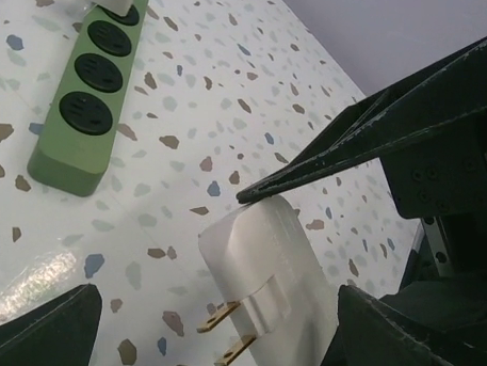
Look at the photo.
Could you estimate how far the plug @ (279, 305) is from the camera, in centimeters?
14.5
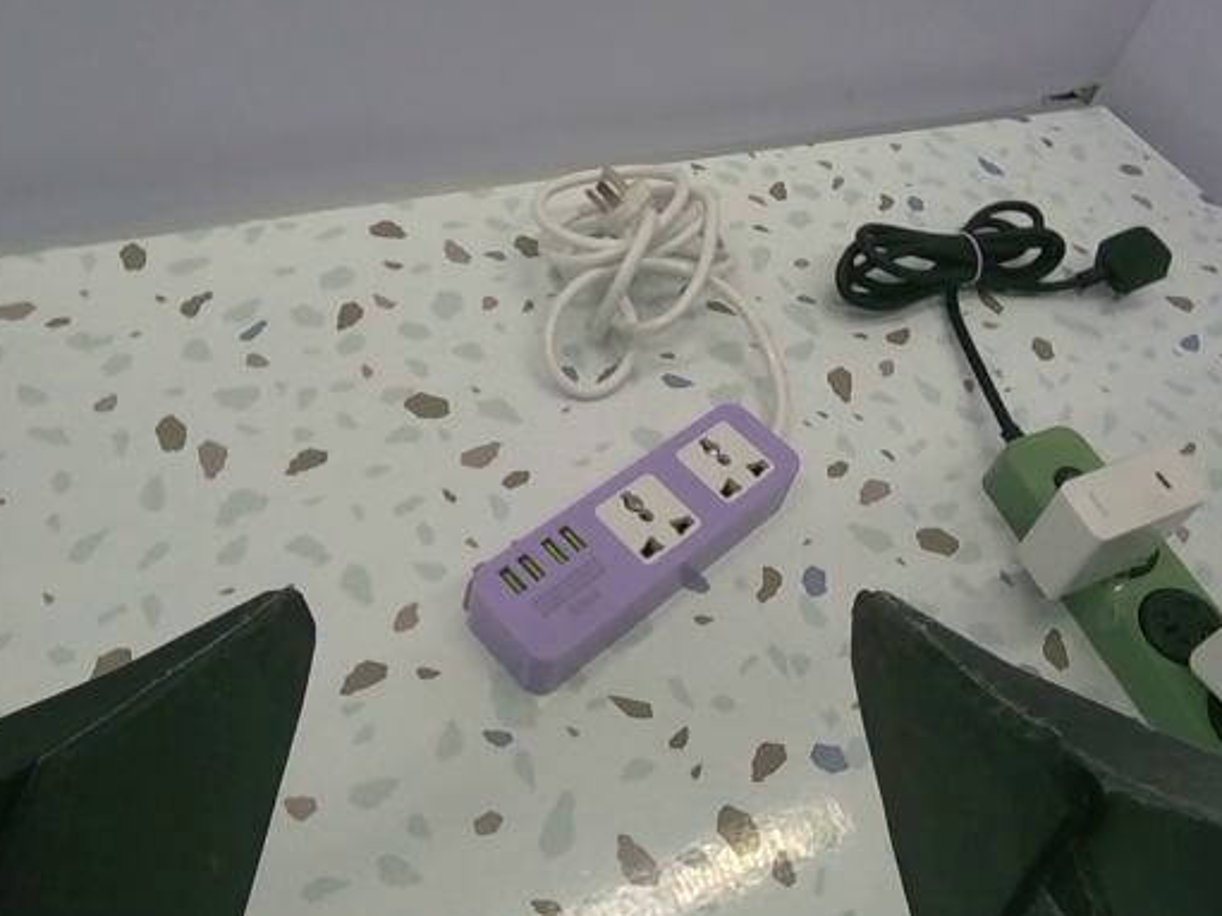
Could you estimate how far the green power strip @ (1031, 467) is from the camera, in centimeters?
44.5
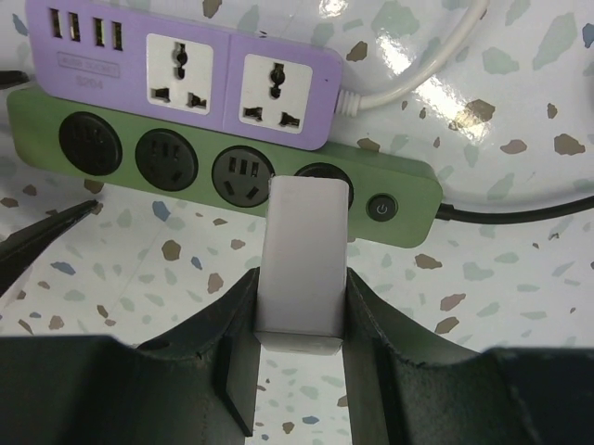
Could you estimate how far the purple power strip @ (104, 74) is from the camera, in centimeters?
18.6
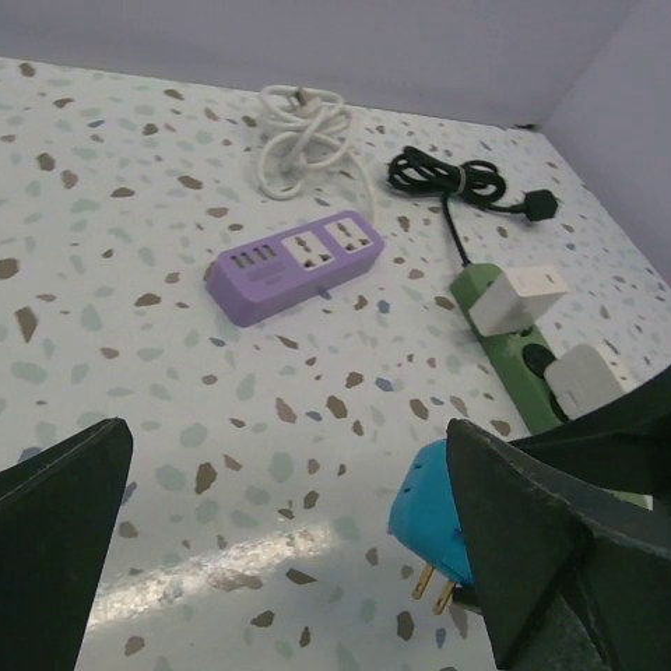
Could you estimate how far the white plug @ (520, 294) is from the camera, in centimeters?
41.3
